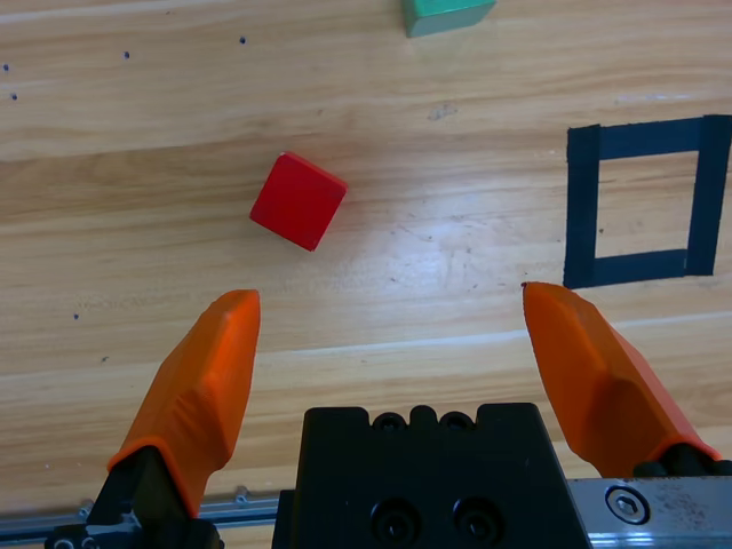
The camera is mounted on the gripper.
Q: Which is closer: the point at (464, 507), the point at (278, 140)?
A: It's the point at (464, 507).
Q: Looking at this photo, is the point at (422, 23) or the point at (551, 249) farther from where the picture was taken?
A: The point at (551, 249).
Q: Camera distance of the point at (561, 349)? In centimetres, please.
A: About 11.4 centimetres.
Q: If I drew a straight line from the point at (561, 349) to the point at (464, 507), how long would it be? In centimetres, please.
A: About 6.2 centimetres apart.
